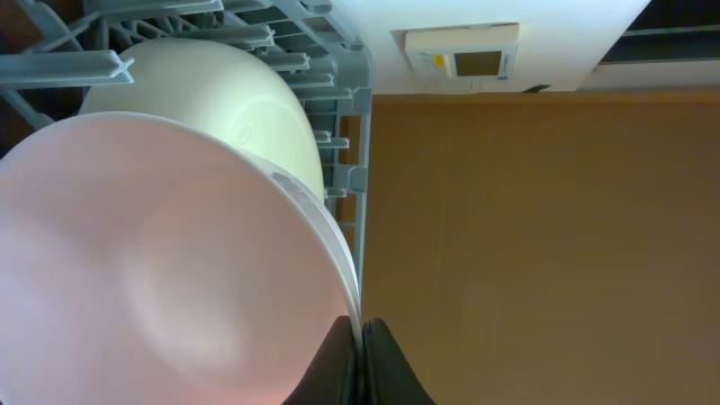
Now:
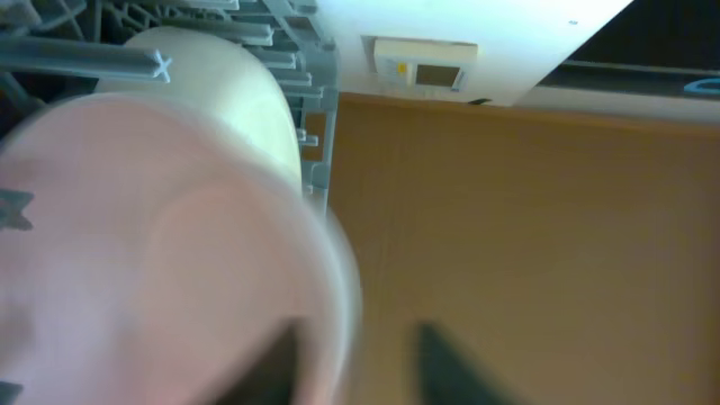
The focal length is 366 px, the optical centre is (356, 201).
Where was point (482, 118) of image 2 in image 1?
[539, 107]
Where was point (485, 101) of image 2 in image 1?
[543, 88]
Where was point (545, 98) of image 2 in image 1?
[612, 77]
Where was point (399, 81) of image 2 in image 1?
[440, 75]
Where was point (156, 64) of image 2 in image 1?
[115, 65]
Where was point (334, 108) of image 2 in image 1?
[369, 109]
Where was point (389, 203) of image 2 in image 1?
[441, 205]
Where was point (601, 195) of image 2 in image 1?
[698, 184]
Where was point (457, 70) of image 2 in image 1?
[499, 54]
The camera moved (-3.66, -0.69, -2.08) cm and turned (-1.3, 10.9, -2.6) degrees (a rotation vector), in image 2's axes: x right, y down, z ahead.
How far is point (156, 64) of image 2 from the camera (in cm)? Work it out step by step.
Match in image 1: (115, 65)
Lens distortion: small
With the camera's turn undone = (115, 65) rotated by (1.3, -10.9, 2.6) degrees = (4, 18)
Disparity in x = 4 − 156 = -152 px
Pixels from centre = 4 − 356 = -352 px
Depth = (focal length × move right − pixels from centre × move ahead) ÷ disparity = (366 × (-3.66) − (-352) × (-2.08)) ÷ (-152) = (-1339.56 − 732.16) ÷ (-152) = -2071.72 ÷ (-152) = 13.6 cm
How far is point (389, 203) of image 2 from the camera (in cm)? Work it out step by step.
Match in image 1: (441, 205)
Lens distortion: small
With the camera's turn undone = (441, 205) rotated by (1.3, -10.9, 2.6) degrees = (370, 199)
Disparity in x = 370 − 389 = -19 px
Pixels from centre = 370 − 356 = 14 px
Depth = (focal length × move right − pixels from centre × move ahead) ÷ disparity = (366 × (-3.66) − 14 × (-2.08)) ÷ (-19) = (-1339.56 − (-29.12)) ÷ (-19) = -1310.44 ÷ (-19) = 69.0 cm
